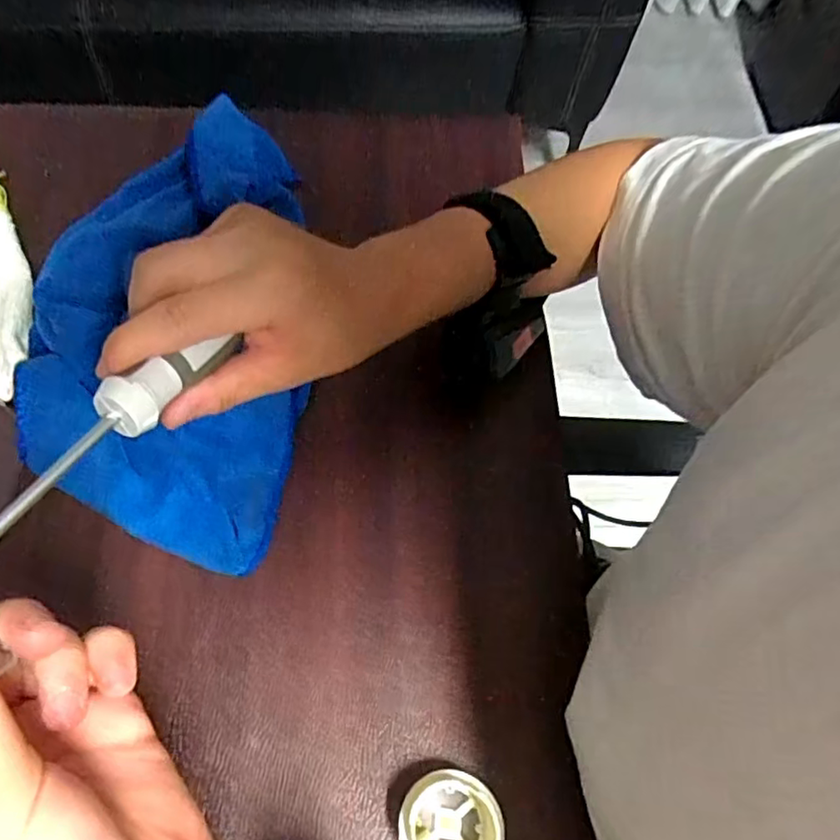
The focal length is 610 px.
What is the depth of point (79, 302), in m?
0.363
